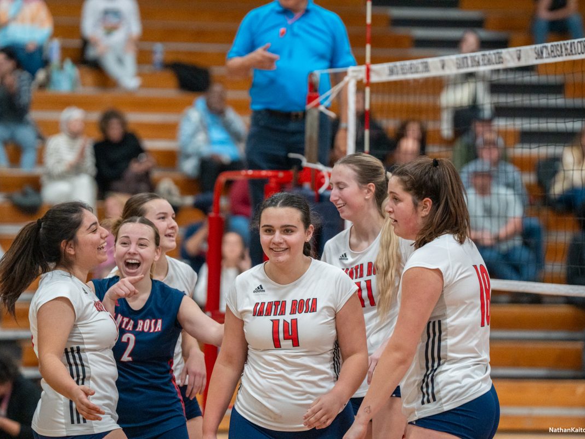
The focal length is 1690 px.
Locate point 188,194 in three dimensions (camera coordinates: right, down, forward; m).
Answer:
(-1.27, -0.31, 20.70)

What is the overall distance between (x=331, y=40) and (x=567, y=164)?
7410 mm

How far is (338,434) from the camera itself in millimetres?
7112

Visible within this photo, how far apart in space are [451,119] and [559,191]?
186cm

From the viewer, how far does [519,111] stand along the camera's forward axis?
22109 mm

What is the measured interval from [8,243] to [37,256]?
37.9ft

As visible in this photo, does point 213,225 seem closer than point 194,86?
Yes

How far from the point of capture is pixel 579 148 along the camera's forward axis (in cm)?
1809

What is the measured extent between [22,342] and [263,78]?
6571mm

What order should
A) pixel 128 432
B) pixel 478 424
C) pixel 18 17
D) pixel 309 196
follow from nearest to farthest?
pixel 478 424 < pixel 128 432 < pixel 309 196 < pixel 18 17

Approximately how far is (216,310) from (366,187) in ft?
9.56

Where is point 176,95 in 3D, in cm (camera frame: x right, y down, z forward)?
(-158, -168, 2304)

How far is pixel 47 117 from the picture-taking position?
22003 mm

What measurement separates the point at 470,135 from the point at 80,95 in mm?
6047

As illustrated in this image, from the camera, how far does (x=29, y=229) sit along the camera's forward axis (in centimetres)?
740

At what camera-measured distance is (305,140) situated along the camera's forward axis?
11.4 meters

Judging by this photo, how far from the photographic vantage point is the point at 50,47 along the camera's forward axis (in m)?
23.0

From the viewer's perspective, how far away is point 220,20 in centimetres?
2569

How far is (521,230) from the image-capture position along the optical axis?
55.7 ft

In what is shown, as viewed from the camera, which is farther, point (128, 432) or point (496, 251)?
point (496, 251)

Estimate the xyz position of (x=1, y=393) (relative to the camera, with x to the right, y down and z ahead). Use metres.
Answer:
(-2.40, 1.43, 13.97)

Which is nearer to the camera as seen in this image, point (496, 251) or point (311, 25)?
point (311, 25)

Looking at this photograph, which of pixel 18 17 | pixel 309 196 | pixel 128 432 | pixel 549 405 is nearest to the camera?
pixel 128 432
